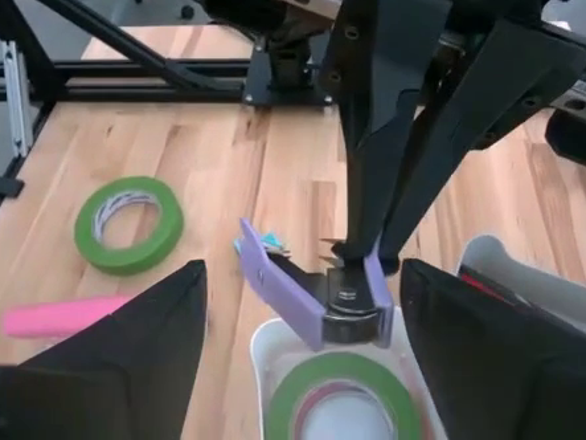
Input: If the arm swaps the places of the green tape roll at (122, 261) and the purple staple remover at (334, 305), which way does the green tape roll at (122, 261) travel in the image, left or right?
Output: Right
Input: A person faces the camera. To push the purple staple remover at (334, 305) toward the green tape roll at (122, 261), which way should they slide it, their right or left?
Output: Right
